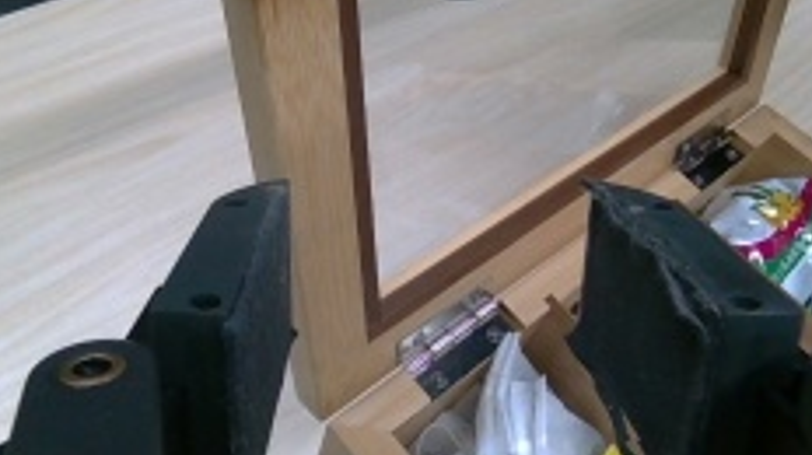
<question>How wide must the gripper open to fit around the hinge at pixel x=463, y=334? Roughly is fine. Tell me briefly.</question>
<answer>2 cm wide.</answer>
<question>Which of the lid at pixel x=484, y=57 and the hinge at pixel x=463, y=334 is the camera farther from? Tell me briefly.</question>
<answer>That would be the hinge.</answer>
